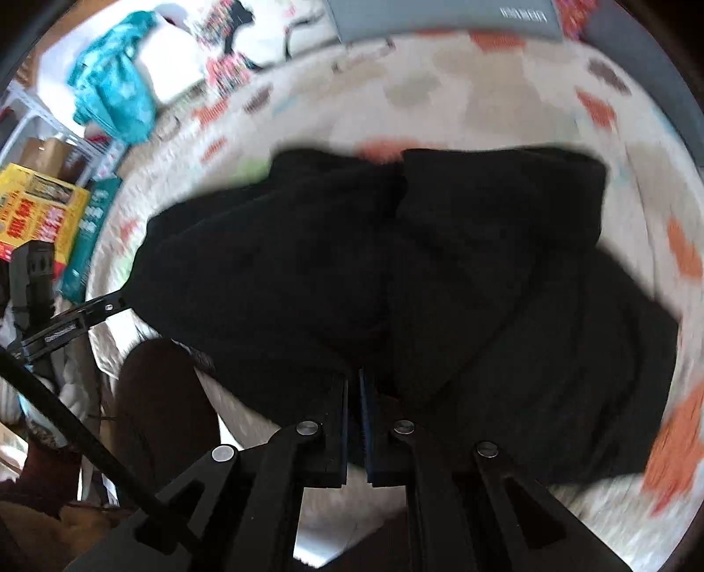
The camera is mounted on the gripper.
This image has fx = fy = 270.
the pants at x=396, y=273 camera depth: 15.1 centimetres.
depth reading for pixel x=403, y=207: 16.2 centimetres.
